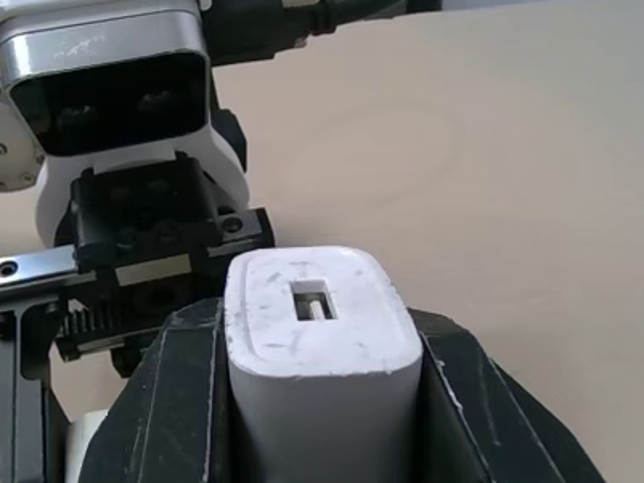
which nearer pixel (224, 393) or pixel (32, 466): pixel (224, 393)
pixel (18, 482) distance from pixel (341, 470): 0.07 m
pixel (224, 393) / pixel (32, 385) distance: 0.08 m
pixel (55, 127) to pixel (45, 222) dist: 0.05 m
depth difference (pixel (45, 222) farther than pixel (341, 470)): 0.10 m
